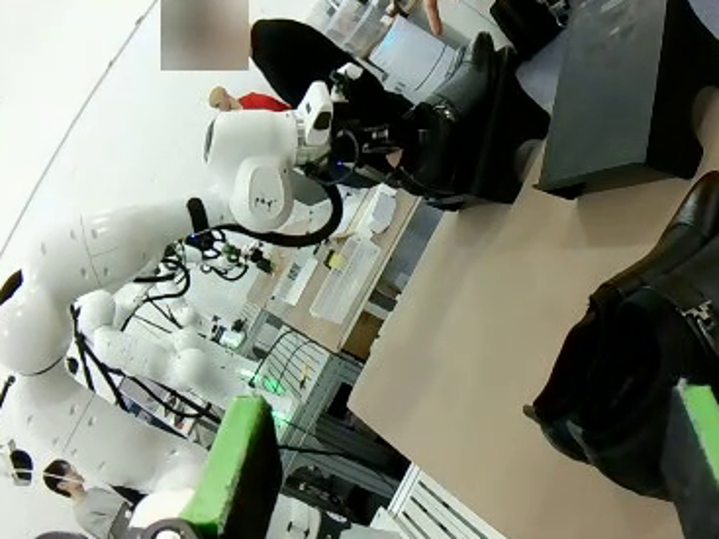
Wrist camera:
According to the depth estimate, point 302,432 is 2.15 metres from the camera.
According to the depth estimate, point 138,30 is 4.63 metres from the camera.
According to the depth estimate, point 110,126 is 4.67 metres from the camera.
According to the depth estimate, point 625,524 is 0.50 metres from the camera.
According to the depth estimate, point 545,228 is 0.89 metres from the camera.
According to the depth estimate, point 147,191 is 4.81 metres from the camera.
